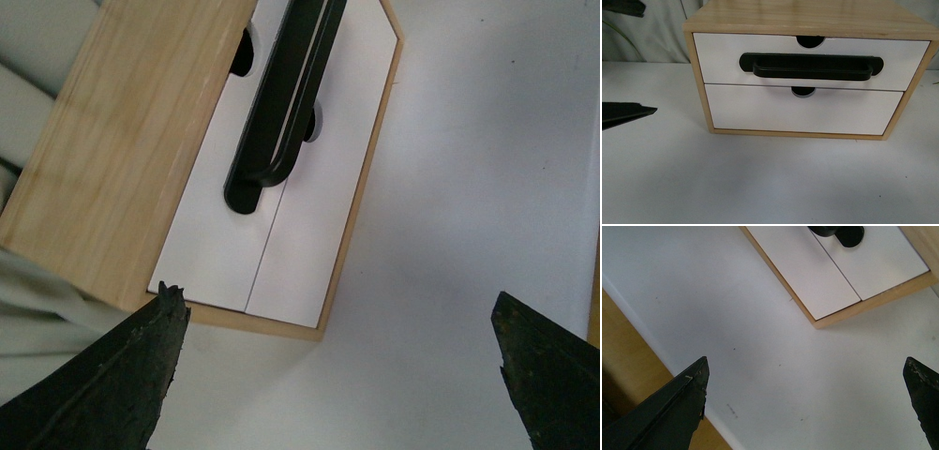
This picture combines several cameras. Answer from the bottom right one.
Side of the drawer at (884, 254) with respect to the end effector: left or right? Right.
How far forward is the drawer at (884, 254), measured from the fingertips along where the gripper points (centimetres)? 13.3 centimetres.
